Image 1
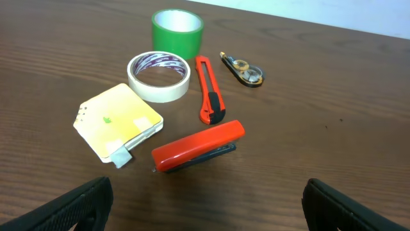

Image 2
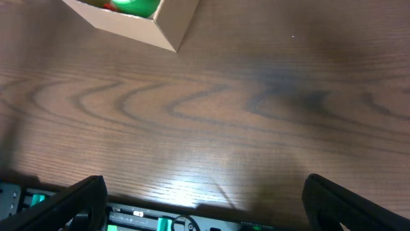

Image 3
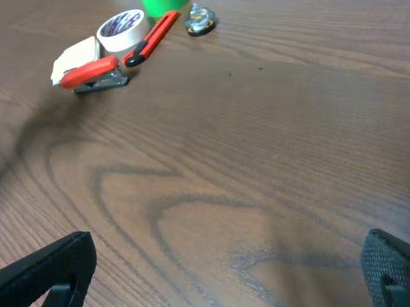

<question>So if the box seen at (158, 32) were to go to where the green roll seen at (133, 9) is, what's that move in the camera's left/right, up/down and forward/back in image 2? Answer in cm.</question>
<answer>left 5.6, then up 6.0, then forward 5.0</answer>
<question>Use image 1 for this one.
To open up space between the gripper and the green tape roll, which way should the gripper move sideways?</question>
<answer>right</answer>
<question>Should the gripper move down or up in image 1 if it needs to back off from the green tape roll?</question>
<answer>down</answer>
